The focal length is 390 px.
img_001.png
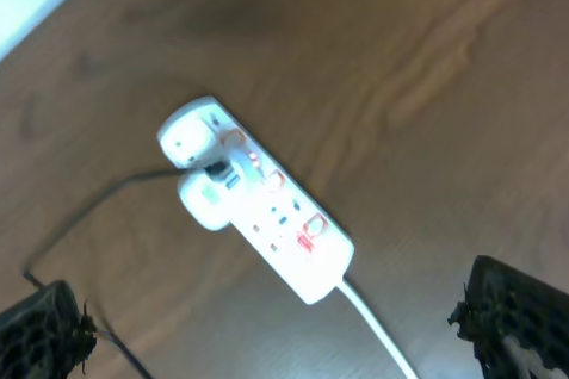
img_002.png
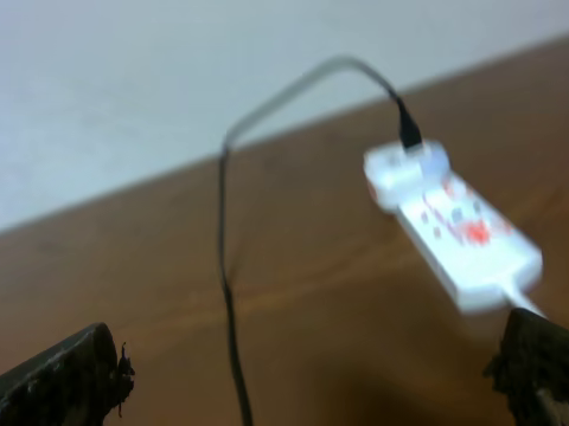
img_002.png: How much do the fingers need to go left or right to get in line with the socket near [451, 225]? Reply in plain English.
The lateral offset of the socket near [451, 225] from the gripper fingertips is 116 mm right.
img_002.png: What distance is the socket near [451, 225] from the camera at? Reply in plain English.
The socket near [451, 225] lies at roughly 295 mm from the camera.
